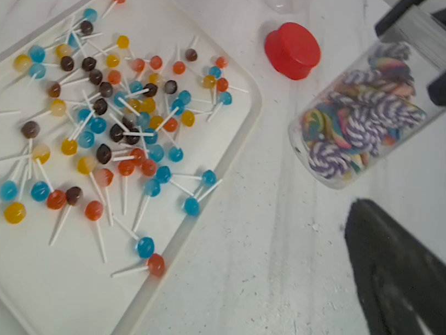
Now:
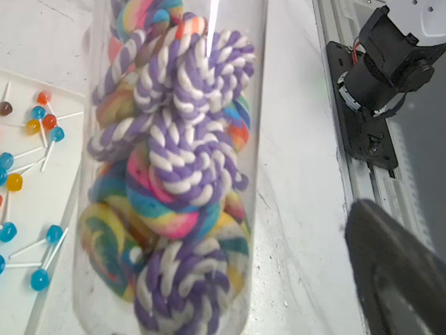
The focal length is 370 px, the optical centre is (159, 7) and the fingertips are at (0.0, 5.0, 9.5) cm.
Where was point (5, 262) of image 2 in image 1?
[170, 176]
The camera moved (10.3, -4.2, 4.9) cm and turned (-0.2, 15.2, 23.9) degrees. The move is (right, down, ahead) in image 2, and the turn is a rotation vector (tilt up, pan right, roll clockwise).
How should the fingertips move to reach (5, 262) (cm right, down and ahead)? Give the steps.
Same point in image 1: (170, 176)
Lens distortion: small
With the camera's turn undone = (170, 176) rotated by (0.2, -15.2, -23.9) degrees = (142, 176)
Disparity in x = 142 − 5 = 137 px
Pixels from centre = 142 − 159 = -17 px
Depth = (focal length × move right − pixels from centre × move ahead) / disparity = (370 × 10.3 − (-17) × 4.9) / 137 = (3811 − (-83.3)) / 137 = 3894.3 / 137 = 28.4 cm
Right of the camera ≈ -11.9 cm
Down from the camera ≈ 18.4 cm
From the fingertips = (right, down, depth) − fingertips = (-11.9, 18.4, 28.4) − (0.0, 5.0, 9.5) = (-11.9, 13.4, 18.9) cm
Between the fingers? no
